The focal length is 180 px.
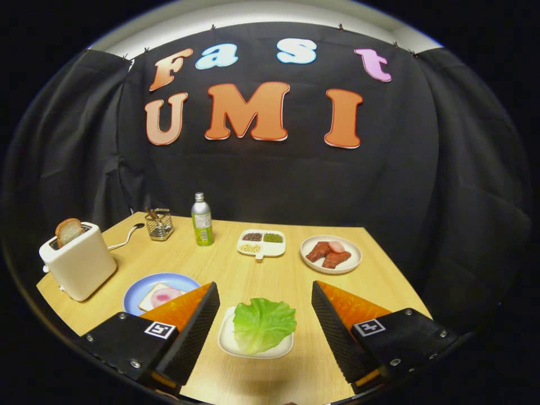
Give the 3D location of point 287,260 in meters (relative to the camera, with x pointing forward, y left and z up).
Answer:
(0.537, -0.053, -0.201)

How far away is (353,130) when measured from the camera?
67.9cm

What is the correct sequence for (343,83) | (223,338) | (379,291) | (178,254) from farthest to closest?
(343,83) > (178,254) > (379,291) > (223,338)

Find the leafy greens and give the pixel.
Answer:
(263, 323)

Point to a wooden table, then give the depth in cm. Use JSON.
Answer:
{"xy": [215, 264], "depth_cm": 49.4}

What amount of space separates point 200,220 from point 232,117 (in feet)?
1.734

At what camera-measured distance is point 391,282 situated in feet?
1.254

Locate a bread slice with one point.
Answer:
(68,230)

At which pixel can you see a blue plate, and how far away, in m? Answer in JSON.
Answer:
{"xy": [140, 289], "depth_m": 0.312}

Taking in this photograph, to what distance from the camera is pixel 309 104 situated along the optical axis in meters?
0.670

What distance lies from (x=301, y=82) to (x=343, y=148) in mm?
385

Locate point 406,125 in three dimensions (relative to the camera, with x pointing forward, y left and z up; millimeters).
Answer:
(616, -648, 428)

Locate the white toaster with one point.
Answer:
(80, 264)

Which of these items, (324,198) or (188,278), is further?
(324,198)

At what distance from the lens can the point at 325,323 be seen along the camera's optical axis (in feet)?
0.302

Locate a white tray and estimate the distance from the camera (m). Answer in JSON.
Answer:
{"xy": [229, 342], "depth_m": 0.232}

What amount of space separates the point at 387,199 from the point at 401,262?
461 mm

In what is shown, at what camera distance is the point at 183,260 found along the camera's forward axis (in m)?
0.494

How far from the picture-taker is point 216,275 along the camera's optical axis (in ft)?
1.464

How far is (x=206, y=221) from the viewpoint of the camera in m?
0.563

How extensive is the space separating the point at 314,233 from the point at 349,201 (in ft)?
0.779

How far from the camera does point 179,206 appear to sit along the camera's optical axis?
3.037 ft

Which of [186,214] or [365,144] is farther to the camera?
[186,214]
